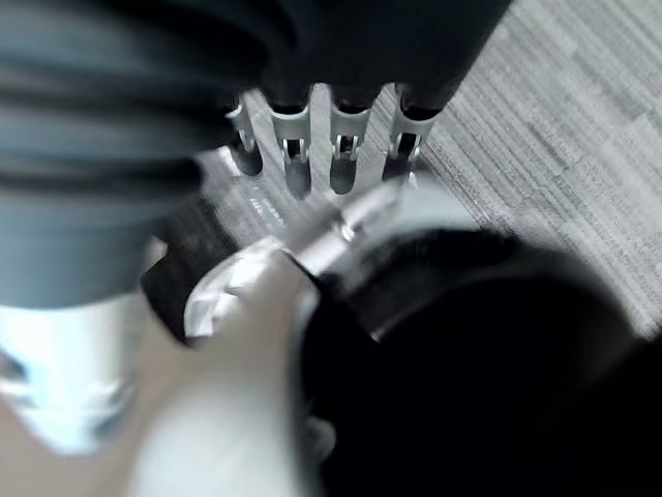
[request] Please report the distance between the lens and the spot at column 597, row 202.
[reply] 56.7 centimetres
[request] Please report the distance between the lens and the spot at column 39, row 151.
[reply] 5.9 centimetres
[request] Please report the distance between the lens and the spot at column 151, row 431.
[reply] 13.4 centimetres
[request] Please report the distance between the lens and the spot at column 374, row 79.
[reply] 7.0 centimetres
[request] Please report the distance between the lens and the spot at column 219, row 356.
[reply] 14.1 centimetres
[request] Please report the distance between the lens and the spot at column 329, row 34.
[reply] 5.7 centimetres
